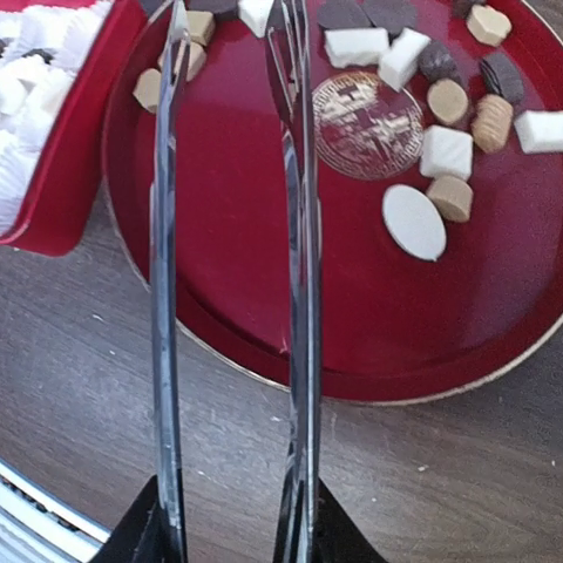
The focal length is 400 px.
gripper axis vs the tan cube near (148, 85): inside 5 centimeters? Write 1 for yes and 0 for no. 0
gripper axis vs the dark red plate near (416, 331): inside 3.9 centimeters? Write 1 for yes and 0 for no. 0
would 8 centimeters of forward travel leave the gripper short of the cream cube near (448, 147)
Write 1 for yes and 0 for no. 1
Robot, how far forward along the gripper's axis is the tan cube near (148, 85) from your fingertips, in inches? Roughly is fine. About 7 inches along the axis.
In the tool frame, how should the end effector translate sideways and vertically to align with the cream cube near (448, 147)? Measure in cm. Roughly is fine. The gripper should go 11 centimeters to the right and 8 centimeters up.
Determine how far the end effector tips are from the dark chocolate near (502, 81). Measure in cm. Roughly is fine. The gap is 24 centimeters.
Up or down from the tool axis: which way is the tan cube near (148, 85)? In the gripper's own frame, the vertical direction toward the tan cube near (148, 85) is up.
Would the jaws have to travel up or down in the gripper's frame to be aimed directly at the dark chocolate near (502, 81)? It's up in the gripper's frame.
